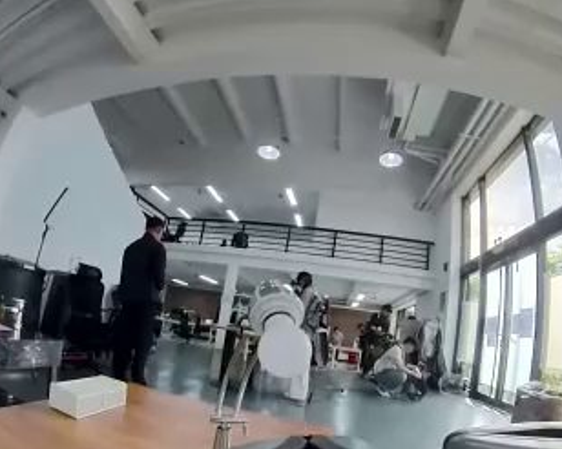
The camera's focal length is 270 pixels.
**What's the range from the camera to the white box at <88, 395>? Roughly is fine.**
0.7 m.

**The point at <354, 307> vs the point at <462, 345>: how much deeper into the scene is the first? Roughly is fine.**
1.9 m.

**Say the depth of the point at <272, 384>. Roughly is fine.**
3.3 m.

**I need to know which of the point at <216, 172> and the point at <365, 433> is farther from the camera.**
The point at <216, 172>.

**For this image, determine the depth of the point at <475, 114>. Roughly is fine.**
4.0 m.

